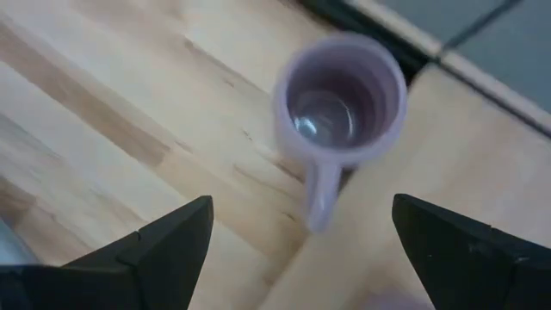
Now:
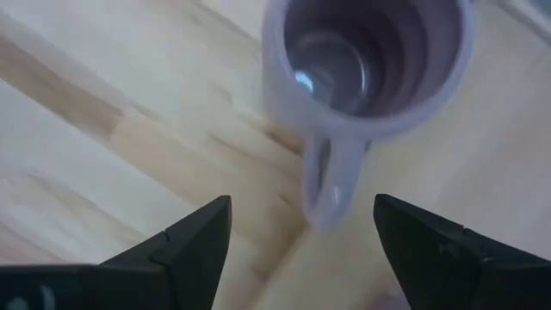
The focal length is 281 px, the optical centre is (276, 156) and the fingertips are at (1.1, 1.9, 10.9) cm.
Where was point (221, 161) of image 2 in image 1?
[242, 187]
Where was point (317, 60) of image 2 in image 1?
[314, 111]
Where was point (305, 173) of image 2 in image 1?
[305, 195]
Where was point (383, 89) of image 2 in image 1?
[365, 128]
